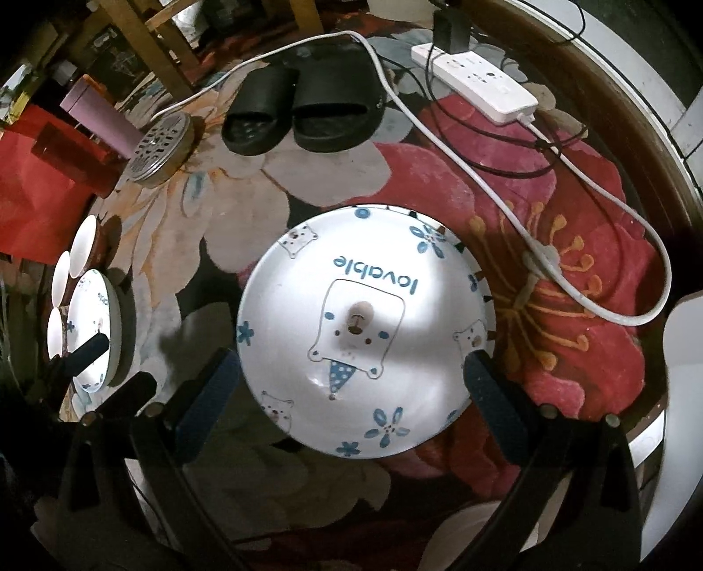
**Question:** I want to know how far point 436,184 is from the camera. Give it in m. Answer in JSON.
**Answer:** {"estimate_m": 0.246}

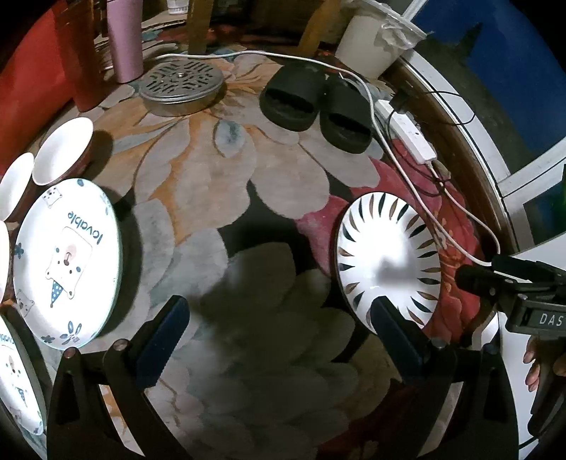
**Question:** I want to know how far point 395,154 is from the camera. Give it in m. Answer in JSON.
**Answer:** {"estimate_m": 0.378}

